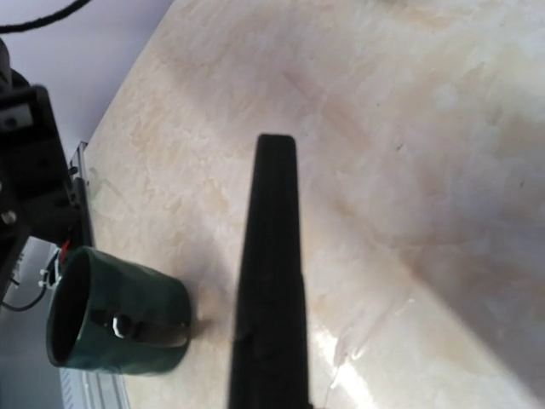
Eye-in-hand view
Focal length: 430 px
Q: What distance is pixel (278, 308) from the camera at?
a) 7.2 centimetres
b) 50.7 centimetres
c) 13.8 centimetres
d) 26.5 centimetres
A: a)
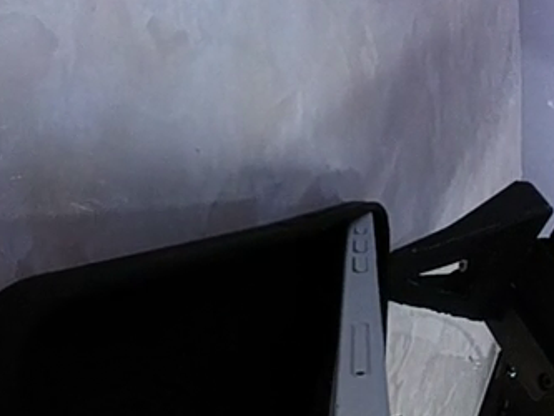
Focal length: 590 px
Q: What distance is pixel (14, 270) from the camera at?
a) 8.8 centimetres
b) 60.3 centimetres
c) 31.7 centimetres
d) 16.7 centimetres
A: a)
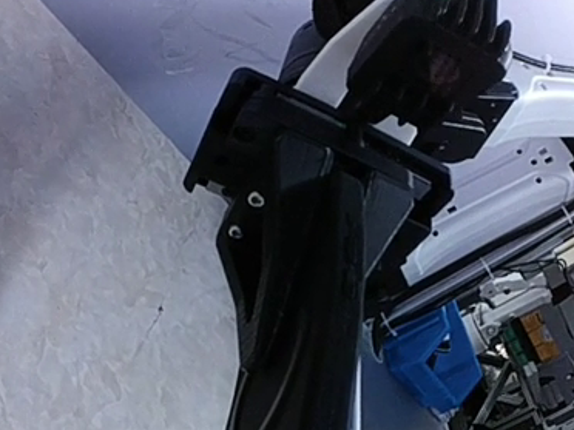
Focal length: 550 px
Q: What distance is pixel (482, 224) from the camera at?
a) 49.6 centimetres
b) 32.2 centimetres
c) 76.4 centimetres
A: c)
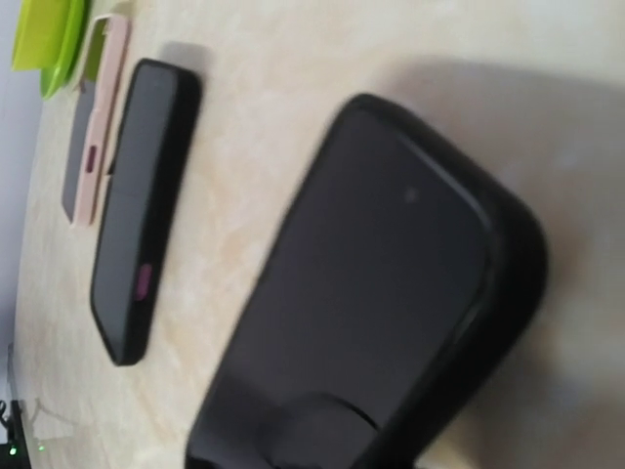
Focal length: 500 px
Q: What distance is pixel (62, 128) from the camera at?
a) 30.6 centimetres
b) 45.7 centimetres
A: b)
